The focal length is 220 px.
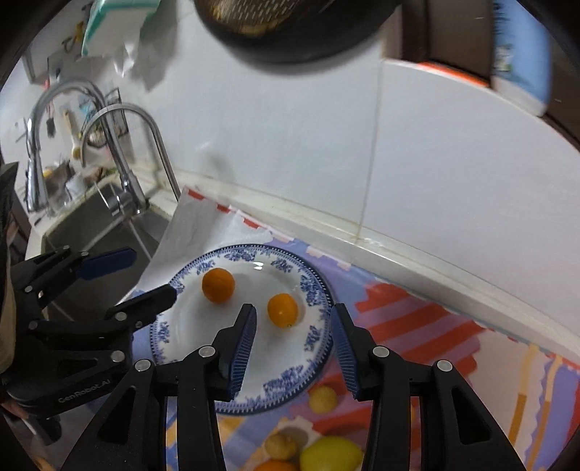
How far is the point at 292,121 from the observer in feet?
0.689

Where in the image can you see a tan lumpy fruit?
[279, 446]

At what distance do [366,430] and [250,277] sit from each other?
0.223 meters

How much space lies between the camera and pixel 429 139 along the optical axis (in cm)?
14.6

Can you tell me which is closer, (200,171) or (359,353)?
(359,353)

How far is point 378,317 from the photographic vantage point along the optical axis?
23.5 cm

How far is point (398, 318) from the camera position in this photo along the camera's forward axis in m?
0.230

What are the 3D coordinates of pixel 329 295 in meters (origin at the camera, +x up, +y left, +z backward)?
(-0.052, -0.041, -0.244)

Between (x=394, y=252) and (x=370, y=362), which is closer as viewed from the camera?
(x=370, y=362)

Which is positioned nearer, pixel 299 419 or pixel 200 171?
pixel 299 419

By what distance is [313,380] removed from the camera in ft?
0.591

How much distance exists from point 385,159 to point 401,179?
2.5 cm

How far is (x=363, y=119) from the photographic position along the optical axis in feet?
0.554

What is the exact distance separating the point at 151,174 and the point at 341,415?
25.22 inches

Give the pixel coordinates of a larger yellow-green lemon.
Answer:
[332,454]

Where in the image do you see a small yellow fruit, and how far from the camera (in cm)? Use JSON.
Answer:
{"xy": [323, 398], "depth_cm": 16.3}

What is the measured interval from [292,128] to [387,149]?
4.07 inches

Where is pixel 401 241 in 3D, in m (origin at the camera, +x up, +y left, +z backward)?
(0.009, -0.123, -0.233)

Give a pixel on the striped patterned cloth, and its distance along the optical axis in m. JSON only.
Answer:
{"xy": [417, 319], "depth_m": 0.225}

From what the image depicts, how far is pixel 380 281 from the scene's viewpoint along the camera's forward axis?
25.9 cm

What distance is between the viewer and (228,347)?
80 millimetres
